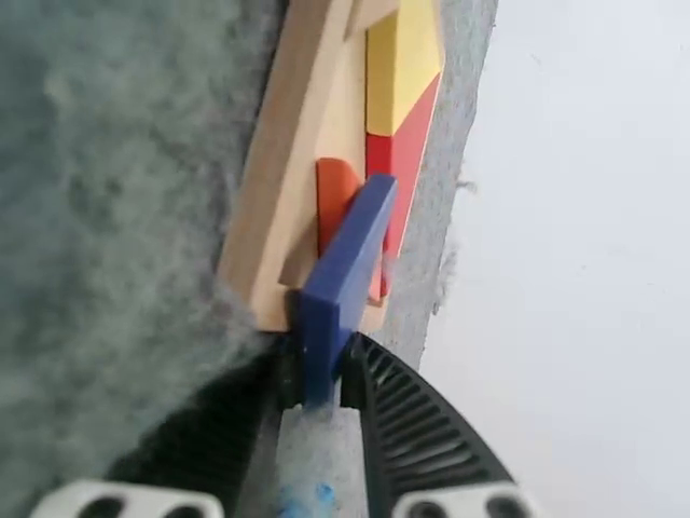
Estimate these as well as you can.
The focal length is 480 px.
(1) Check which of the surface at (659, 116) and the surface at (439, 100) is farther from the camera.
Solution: The surface at (659, 116), by depth.
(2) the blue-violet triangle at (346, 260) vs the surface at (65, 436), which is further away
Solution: Probably the blue-violet triangle at (346, 260).
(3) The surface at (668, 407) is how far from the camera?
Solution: It's roughly 40.5 centimeters from the lens.
